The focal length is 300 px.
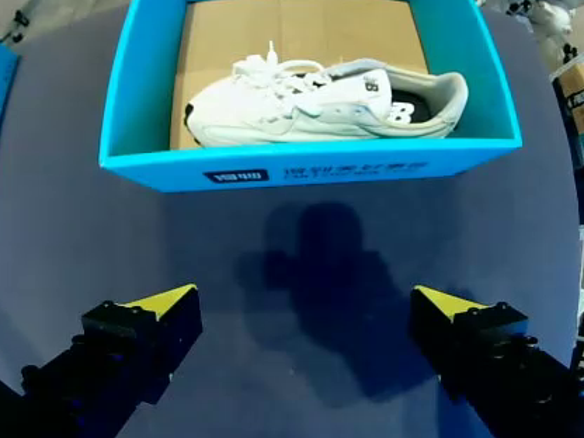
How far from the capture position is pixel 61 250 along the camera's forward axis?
329mm

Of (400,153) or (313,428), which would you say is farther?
(313,428)

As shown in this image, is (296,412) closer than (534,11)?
Yes

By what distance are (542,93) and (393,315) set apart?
1.579 ft

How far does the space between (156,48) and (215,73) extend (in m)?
0.091

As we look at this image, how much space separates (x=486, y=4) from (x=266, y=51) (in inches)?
60.43

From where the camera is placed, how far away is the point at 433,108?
0.283 metres

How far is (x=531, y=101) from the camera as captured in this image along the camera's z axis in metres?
0.360

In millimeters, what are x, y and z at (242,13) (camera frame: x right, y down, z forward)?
(-76, -291, 345)

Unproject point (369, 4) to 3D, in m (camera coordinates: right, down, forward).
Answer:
(0.117, -0.322, 0.351)

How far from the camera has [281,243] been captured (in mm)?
338

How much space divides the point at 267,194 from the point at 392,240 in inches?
6.23

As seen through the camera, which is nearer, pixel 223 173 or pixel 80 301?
pixel 223 173

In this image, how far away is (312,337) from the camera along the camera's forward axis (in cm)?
33.3

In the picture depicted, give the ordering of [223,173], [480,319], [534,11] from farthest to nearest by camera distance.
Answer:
[534,11] > [223,173] > [480,319]

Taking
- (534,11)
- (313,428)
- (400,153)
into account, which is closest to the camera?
(400,153)

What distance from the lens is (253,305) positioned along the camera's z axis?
33.4 centimetres

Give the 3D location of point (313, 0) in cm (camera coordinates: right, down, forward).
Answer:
(2.9, -32.0, 34.9)

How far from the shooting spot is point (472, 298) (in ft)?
1.112

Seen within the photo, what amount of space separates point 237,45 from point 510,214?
45.6 cm

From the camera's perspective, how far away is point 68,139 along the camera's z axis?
0.337 metres

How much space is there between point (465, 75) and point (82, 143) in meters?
0.515

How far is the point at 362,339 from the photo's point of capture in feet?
1.096
